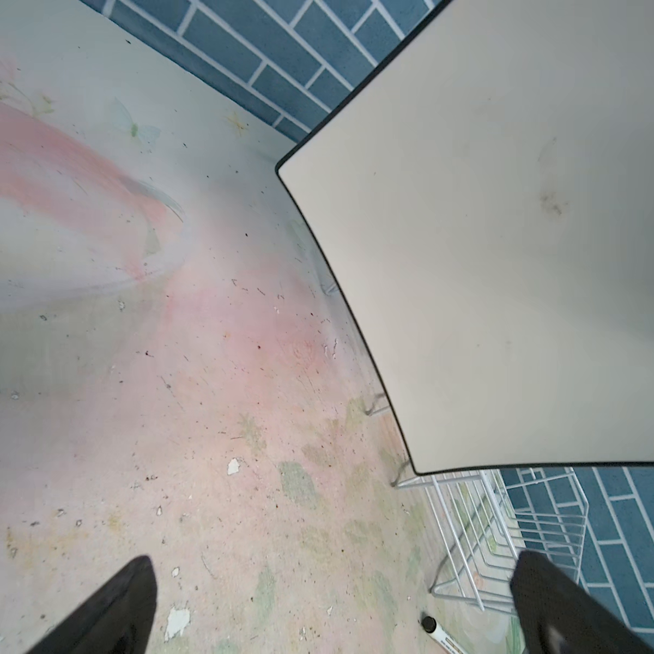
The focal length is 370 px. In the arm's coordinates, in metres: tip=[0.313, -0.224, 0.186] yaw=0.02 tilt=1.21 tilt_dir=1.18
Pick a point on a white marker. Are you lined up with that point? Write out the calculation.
White marker: at (436, 632)
Spot straight below the gripper: (89, 593)
Gap right in the picture: about 0.328 m
Gap up in the picture: about -0.028 m
Picture right, in the arm's axes = (cos(yaw), sin(yaw)) = (cos(0.02), sin(0.02)) = (1.000, 0.020)
Picture up, in the arm's axes = (-sin(yaw), cos(yaw)) = (-0.020, 1.000)
Move = gap right * picture right + gap up * picture up = 0.328 * (1.000, 0.020) + (-0.028) * (-0.020, 1.000) = (0.329, -0.021) m
Goal = tip + move = (0.313, -0.224) + (0.329, -0.021) = (0.642, -0.245) m
Distance to move = sqrt(0.329^2 + (-0.021)^2) = 0.330 m
Lined up (within 0.02 m)? 0.330 >= 0.02, so no
